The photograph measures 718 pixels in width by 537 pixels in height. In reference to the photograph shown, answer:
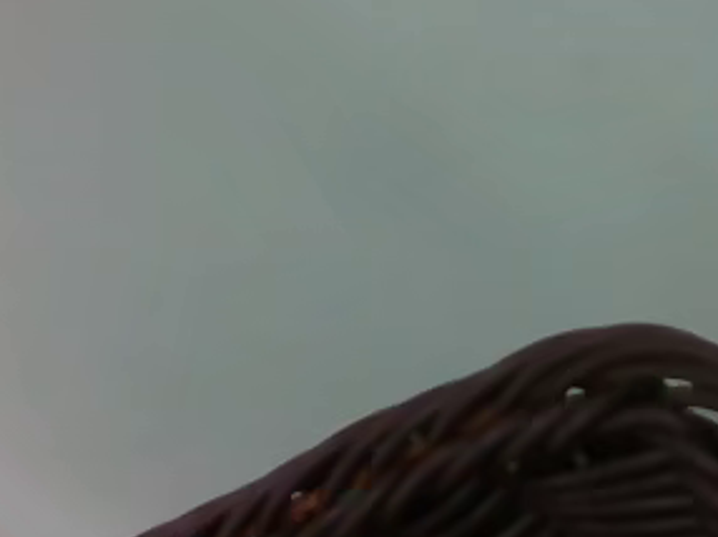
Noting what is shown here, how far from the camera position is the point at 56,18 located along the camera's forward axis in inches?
17.11

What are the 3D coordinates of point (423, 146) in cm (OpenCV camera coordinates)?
(1.9, -3.6, 45.5)

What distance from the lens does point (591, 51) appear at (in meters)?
0.409

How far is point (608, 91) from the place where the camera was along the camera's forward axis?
421 millimetres

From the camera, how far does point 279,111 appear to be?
45.1 cm

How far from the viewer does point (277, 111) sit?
45.1 cm

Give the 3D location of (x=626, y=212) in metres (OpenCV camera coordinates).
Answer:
(0.082, -0.017, 0.464)

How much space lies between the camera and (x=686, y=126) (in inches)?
16.92

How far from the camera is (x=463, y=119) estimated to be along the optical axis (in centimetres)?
44.0

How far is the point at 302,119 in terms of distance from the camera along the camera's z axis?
0.452 meters

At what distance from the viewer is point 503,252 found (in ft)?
1.597

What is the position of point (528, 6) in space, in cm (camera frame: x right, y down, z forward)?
(4.5, -7.0, 39.9)
